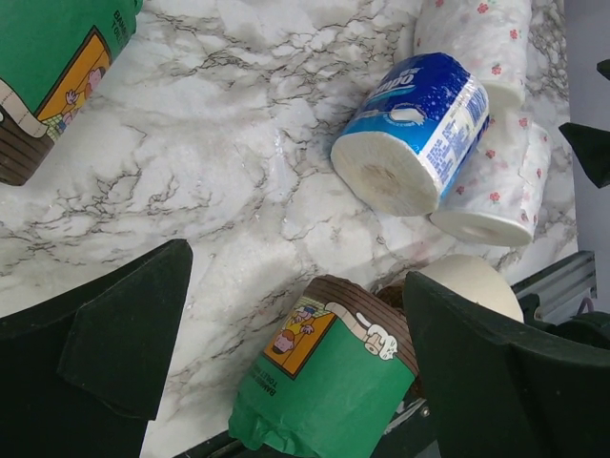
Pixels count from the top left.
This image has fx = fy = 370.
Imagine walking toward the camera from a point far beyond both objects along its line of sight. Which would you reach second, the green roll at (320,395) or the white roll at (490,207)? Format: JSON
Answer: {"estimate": "the green roll"}
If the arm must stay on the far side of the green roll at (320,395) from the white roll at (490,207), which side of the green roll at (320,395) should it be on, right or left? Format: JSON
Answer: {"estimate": "left"}
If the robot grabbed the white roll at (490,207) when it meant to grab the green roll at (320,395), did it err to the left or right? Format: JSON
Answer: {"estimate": "right"}
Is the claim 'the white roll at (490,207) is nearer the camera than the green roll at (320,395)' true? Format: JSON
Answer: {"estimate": "no"}
